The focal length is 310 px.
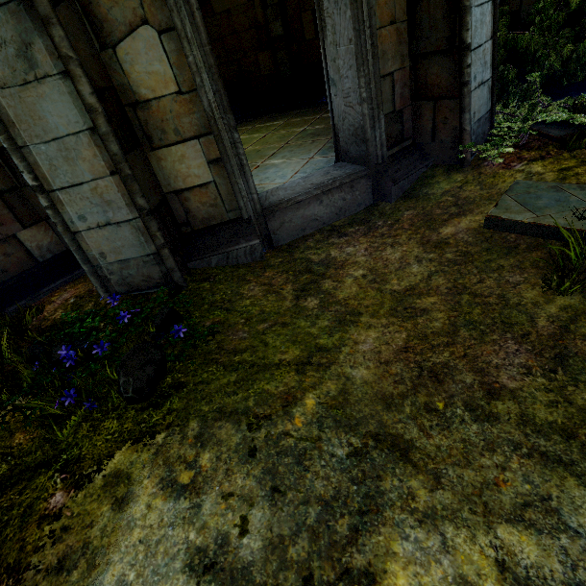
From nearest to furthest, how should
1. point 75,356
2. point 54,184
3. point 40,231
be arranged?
point 75,356 < point 54,184 < point 40,231

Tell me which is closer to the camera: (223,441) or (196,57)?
(223,441)

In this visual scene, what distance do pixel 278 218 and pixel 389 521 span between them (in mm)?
3305

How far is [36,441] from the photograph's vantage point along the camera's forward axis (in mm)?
2168

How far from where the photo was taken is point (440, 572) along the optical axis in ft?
4.30

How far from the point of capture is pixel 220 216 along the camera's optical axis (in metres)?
3.80

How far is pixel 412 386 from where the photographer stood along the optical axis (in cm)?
206

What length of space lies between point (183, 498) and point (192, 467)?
0.16 meters

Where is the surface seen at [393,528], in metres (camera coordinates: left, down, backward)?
(-0.47, 1.10, -1.44)

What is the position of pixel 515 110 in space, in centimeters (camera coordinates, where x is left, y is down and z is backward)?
(-317, -260, -439)

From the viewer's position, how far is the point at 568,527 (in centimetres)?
137

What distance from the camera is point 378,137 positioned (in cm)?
396

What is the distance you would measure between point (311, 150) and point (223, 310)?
465cm

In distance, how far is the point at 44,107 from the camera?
8.12ft

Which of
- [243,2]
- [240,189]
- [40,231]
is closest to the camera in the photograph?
[240,189]

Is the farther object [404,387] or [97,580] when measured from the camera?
[404,387]

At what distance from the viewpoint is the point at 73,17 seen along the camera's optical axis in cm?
254

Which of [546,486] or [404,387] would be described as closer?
[546,486]

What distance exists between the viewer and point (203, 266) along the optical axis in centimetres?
382

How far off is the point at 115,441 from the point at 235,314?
52.3 inches

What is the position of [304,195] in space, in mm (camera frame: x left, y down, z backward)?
(-143, -1266, -3987)

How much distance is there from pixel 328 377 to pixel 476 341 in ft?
3.62

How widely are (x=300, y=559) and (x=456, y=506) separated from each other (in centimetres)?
79
